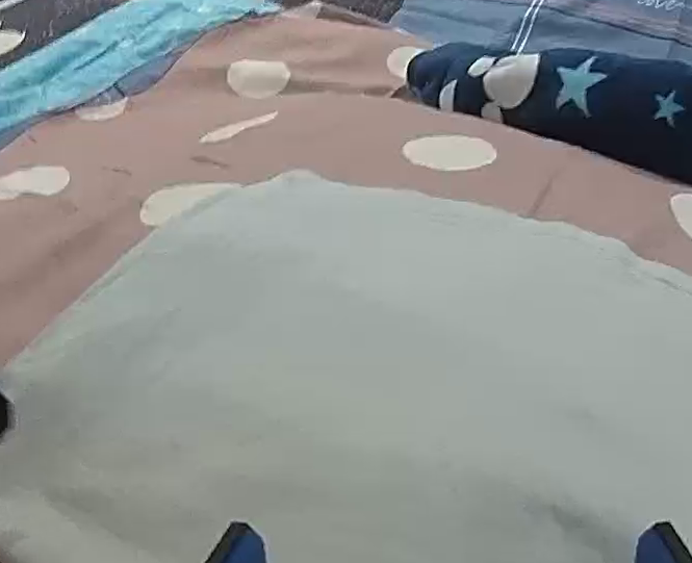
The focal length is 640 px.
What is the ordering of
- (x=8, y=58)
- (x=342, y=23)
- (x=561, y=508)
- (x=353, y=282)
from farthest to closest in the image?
(x=342, y=23)
(x=8, y=58)
(x=353, y=282)
(x=561, y=508)

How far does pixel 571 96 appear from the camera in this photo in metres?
0.505

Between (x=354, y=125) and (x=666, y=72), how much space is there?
256mm

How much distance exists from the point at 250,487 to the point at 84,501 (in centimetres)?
5.8

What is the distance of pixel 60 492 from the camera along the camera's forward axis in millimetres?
196

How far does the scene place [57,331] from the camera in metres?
0.260

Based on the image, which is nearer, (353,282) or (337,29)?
(353,282)

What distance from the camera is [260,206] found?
358mm

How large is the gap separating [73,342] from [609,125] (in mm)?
423

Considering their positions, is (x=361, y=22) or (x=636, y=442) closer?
(x=636, y=442)

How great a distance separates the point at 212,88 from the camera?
67.8cm

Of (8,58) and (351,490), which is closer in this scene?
(351,490)

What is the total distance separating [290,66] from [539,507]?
635mm

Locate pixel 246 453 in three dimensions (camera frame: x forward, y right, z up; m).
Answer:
(0.217, -0.036, -0.059)

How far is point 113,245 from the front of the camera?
0.356m

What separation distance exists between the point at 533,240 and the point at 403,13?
2.895 feet

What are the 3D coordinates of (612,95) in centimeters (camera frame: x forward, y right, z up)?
(47.3, 21.0, 15.7)

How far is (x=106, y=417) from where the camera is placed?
229 mm

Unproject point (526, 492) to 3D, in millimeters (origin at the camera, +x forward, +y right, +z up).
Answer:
(200, 60, -71)

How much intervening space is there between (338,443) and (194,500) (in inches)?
2.20

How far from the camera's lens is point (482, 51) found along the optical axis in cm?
62.0

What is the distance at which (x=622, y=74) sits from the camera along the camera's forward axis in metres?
0.469

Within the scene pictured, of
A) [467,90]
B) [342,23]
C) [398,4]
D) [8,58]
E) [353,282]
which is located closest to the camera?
[353,282]
